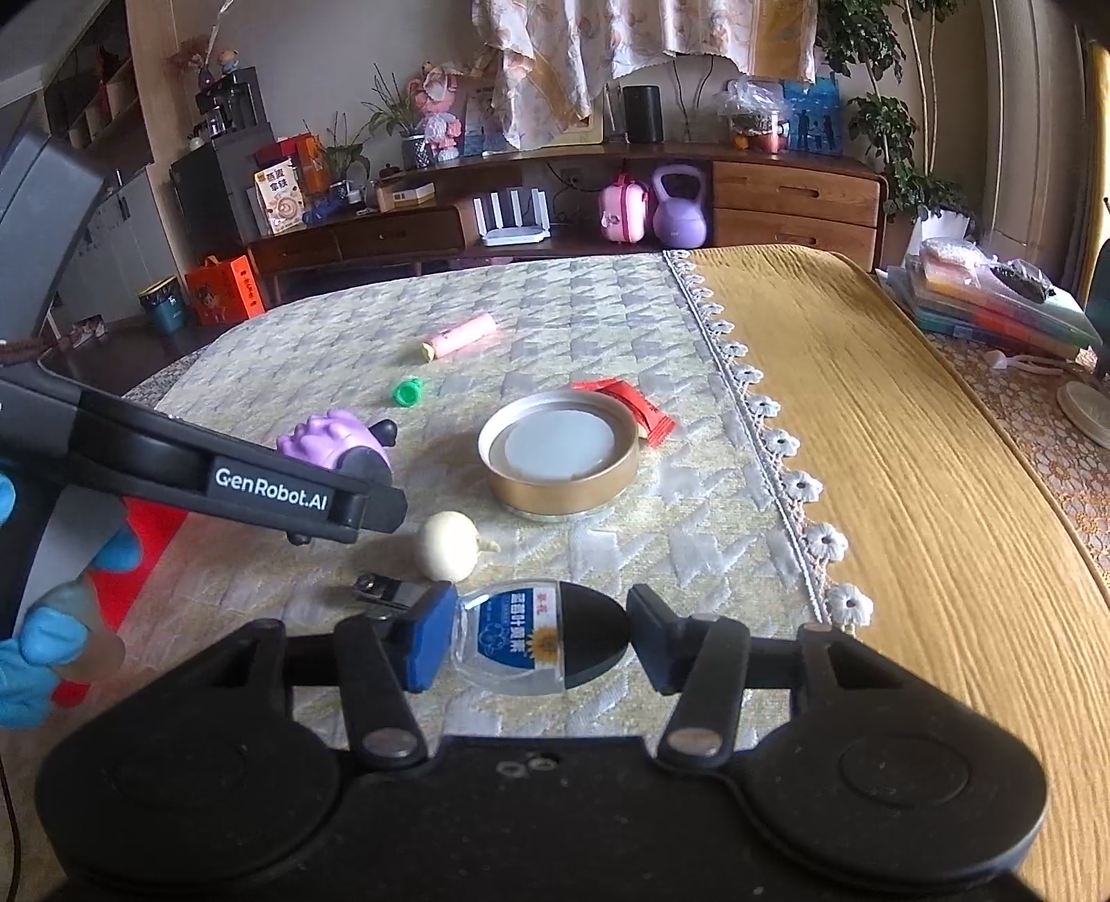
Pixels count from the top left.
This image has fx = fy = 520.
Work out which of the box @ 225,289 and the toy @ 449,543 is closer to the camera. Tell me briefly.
The toy is in front.
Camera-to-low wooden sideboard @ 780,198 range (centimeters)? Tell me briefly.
The camera is 119.6cm from the low wooden sideboard @ 780,198.
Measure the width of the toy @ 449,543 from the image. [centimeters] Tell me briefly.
Probably around 3.0cm.
